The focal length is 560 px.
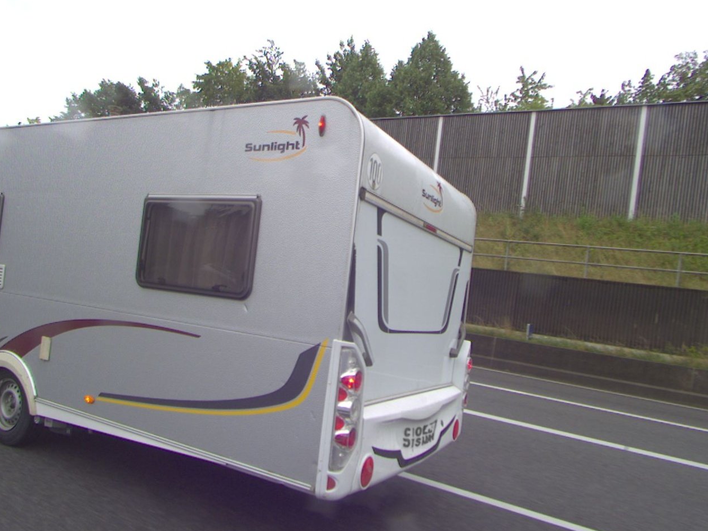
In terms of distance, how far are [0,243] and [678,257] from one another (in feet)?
63.0

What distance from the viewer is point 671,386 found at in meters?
14.6

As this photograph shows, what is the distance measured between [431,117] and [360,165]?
410 millimetres

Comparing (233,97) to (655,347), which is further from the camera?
(655,347)

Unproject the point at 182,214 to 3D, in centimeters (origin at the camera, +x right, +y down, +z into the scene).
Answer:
(-108, -31, 346)

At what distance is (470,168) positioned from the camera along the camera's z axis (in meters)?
2.61

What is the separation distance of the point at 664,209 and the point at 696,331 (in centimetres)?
702

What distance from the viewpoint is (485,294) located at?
8.29ft

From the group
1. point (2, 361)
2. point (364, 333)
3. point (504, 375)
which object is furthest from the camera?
point (2, 361)

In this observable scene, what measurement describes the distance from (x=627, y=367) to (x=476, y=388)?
14507 mm

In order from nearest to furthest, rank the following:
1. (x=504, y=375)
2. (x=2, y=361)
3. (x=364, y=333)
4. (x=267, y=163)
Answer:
(x=504, y=375) < (x=364, y=333) < (x=267, y=163) < (x=2, y=361)

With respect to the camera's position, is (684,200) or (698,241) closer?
(698,241)

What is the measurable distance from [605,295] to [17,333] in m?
16.1

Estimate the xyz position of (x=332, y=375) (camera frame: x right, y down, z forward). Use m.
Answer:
(-0.11, 0.55, 2.86)

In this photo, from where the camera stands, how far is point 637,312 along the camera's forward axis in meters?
16.3

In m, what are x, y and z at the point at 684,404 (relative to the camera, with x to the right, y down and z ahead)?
(8.09, 3.31, 13.98)

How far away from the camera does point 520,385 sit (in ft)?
7.88

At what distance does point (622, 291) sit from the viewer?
1653cm

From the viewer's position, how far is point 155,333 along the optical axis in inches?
134

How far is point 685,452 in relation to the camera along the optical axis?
795cm

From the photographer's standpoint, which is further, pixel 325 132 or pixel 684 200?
pixel 684 200

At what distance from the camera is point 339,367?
2.81 metres

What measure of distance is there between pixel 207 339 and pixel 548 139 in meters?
2.15
